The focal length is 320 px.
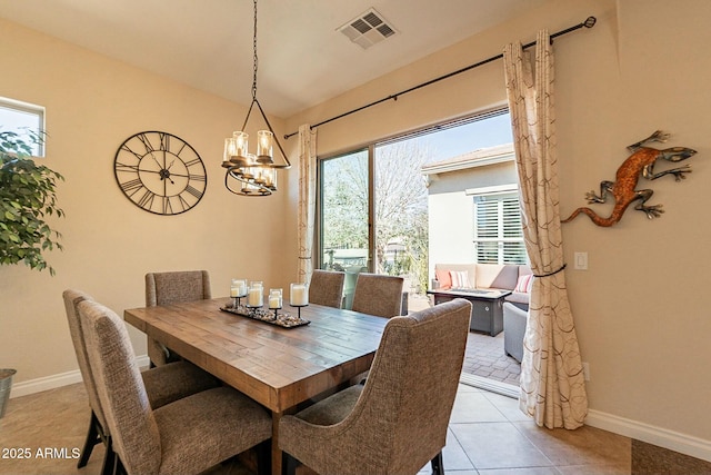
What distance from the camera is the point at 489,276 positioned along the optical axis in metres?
5.66

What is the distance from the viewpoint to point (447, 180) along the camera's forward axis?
266 inches

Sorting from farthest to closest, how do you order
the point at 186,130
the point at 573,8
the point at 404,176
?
the point at 404,176 → the point at 186,130 → the point at 573,8

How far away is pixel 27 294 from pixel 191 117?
2.30 m

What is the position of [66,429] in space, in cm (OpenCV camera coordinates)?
(-192, 128, 209)

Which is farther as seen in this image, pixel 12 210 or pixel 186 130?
pixel 186 130

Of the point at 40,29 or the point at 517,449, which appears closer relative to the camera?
the point at 517,449

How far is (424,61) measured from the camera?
309cm

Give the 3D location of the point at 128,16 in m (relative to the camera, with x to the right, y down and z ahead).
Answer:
(-1.82, -1.77, 2.52)

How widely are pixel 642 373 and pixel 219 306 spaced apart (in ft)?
9.62

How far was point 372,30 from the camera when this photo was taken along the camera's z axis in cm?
271

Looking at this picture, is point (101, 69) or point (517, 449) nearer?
point (517, 449)

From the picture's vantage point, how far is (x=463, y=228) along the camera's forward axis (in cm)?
649

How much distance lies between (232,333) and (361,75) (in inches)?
116

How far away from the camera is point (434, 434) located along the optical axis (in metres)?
1.26

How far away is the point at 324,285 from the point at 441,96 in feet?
6.76

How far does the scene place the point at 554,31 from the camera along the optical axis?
7.62ft

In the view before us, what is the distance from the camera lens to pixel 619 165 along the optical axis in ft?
6.83

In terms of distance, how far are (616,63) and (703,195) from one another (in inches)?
39.0

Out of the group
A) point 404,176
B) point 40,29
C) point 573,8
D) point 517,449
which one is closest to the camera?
point 517,449

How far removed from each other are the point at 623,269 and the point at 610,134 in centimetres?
91

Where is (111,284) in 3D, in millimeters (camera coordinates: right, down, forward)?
(-2376, 455, 3070)

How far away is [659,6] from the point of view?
1941mm
